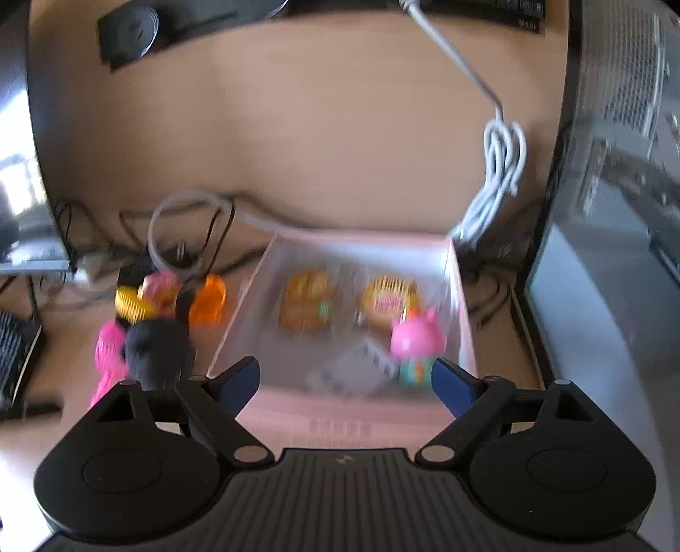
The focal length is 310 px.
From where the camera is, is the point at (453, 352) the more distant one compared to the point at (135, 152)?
No

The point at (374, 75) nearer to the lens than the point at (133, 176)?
Yes

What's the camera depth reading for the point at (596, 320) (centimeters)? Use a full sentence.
Looking through the camera, the point at (596, 320) is about 18.3 centimetres away.

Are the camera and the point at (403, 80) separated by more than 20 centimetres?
Yes

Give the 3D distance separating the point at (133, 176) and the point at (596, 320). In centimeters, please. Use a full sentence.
The distance of the point at (133, 176) from the point at (596, 320) is about 54.4 centimetres.

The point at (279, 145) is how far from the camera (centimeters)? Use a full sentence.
Looking through the camera, the point at (279, 145) is about 32.4 centimetres away.

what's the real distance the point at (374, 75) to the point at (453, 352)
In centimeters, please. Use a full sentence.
The straight-line distance between the point at (374, 75) and the point at (453, 352) is 27.0 centimetres.

